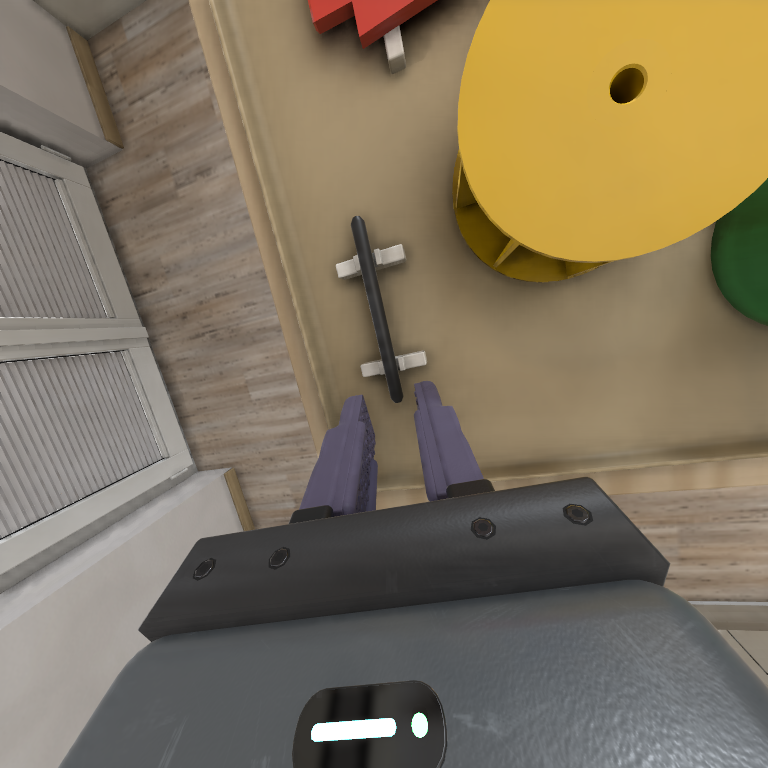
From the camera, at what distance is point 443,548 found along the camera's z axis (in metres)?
0.053

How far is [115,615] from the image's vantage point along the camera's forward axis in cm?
86.1

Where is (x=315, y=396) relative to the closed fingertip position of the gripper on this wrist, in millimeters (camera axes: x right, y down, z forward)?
(-54, -6, 43)

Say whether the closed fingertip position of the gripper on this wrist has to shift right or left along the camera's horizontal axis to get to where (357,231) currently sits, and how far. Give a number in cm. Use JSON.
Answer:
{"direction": "left", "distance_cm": 1.9}

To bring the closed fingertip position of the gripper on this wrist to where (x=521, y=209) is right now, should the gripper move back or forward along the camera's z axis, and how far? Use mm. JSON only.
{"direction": "back", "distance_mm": 56}

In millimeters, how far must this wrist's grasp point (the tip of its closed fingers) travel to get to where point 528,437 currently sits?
86

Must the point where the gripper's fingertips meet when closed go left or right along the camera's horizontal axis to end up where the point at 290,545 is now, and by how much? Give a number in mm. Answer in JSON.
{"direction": "left", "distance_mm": 26}

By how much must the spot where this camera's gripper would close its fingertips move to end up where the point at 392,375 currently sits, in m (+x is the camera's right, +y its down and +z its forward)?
(0.000, -0.020, 0.007)

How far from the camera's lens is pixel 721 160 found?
84 millimetres

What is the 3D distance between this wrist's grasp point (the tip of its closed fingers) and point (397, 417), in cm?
3.1

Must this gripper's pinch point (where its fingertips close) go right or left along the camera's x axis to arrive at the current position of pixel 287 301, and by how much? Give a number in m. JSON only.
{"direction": "left", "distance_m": 0.070}

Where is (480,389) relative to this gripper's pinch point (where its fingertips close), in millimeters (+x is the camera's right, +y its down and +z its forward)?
(53, -11, 15)

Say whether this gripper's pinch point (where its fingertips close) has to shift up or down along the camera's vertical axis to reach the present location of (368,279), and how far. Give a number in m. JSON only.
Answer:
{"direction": "up", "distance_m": 0.071}

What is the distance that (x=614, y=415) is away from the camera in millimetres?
156

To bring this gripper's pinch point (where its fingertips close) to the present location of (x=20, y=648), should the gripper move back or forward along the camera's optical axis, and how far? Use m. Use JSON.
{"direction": "forward", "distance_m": 0.527}

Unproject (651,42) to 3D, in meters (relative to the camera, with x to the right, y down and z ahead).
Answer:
(0.078, -0.100, 0.081)

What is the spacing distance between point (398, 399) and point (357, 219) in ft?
0.326

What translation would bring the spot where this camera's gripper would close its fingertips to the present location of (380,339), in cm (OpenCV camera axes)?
(-0.7, -4.0, 0.4)
